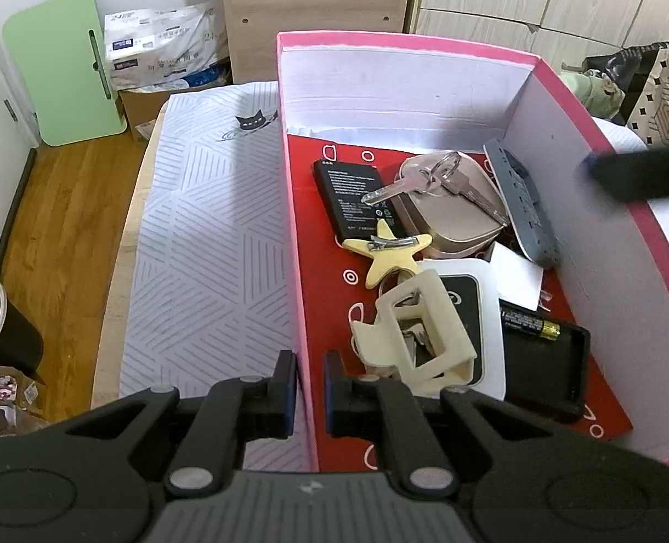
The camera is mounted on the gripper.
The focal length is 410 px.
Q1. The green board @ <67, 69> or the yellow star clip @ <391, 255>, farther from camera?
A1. the green board

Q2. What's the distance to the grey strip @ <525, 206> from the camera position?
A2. 25.5 cm

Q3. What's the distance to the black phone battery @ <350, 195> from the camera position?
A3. 25.4 cm

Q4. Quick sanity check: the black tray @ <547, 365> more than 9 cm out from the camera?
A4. yep

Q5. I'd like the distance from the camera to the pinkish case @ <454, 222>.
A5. 24.6 cm

